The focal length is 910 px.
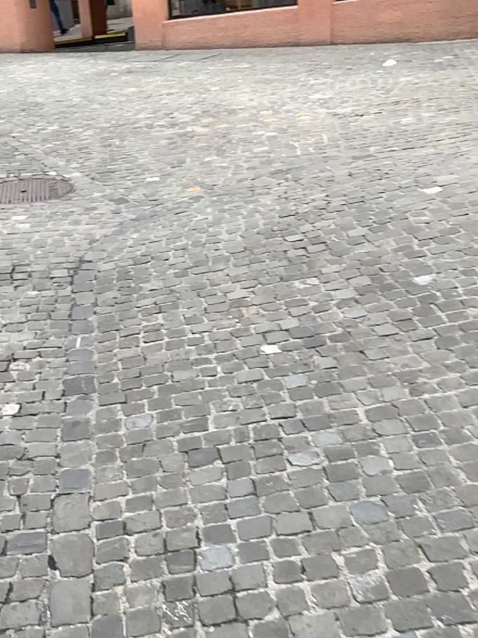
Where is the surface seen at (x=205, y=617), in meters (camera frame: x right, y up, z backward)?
(-0.08, -0.73, -2.20)

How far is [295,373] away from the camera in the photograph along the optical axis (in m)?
3.33

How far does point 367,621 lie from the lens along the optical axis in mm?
2127

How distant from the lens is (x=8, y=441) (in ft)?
10.1

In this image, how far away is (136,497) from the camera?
2713 mm

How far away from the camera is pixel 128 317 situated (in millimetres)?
4035

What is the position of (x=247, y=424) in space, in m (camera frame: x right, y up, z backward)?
(0.03, -0.35, -3.04)

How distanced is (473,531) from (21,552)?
1.23 meters

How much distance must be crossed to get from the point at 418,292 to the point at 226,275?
960mm

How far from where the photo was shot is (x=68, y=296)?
14.3 ft

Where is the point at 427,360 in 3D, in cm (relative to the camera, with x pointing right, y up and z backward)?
(67, -15, -328)

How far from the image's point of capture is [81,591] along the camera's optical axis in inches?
91.6

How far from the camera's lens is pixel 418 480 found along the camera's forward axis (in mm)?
2629

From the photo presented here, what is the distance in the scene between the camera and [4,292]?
14.6 ft
